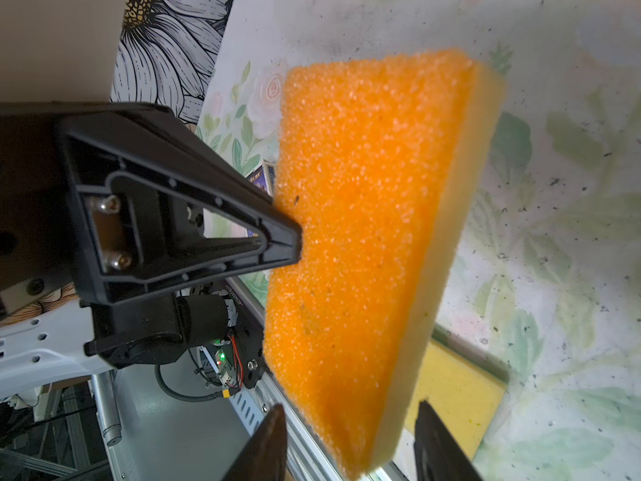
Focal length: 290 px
### For alignment with the orange sponge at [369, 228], how should the TCP move across and up or down in its own frame? (Unit: centimetres) Round it. Reply in plain English.
Needs 1 cm to the right and 6 cm up to point at the orange sponge.

